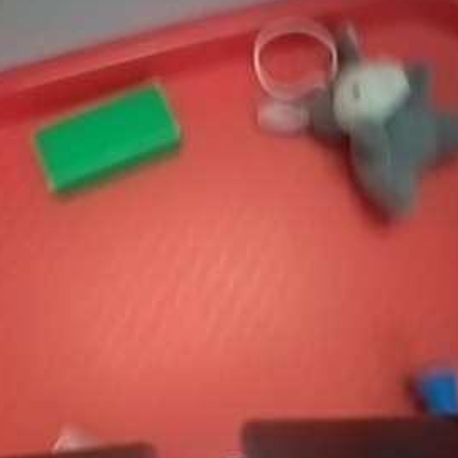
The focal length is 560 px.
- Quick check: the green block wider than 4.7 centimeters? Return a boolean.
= False
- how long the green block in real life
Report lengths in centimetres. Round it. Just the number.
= 6
